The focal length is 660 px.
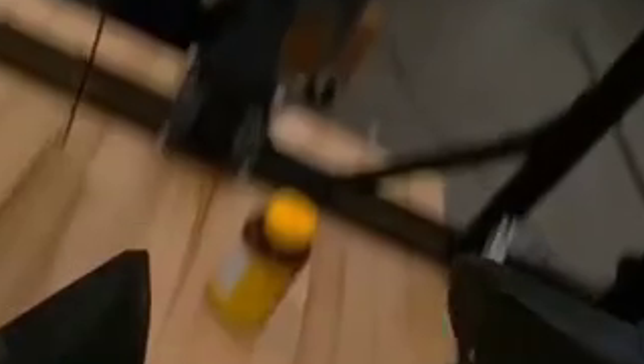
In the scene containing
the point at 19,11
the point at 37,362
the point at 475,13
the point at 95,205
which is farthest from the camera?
the point at 475,13

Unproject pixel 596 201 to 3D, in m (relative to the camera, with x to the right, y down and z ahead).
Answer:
(1.322, 0.092, 3.336)

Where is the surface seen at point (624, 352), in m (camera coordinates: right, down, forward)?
(0.033, 0.019, 0.075)

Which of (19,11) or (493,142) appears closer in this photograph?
(493,142)

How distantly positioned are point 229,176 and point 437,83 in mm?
2628

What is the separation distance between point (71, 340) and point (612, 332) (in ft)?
0.206

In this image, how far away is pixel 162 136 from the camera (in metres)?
0.798

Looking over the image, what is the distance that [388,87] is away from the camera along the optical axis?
3.054m

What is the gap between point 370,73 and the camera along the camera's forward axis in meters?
3.074

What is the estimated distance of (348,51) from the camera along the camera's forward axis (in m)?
2.797

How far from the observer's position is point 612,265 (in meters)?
2.968

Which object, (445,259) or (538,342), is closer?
(538,342)

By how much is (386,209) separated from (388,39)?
8.712ft

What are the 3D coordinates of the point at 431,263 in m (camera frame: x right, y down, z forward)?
(0.140, 0.107, 0.884)

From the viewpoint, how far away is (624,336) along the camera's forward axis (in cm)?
8.0

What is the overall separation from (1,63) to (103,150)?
0.530ft

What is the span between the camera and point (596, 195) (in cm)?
339.1

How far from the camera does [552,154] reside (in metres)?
0.763

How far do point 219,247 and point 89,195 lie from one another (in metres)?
0.152

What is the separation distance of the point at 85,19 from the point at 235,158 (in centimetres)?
31.5

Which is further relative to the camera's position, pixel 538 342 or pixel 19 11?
pixel 19 11

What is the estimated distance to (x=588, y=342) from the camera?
77 mm

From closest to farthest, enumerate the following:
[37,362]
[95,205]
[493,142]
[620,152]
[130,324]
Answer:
[37,362], [130,324], [95,205], [493,142], [620,152]
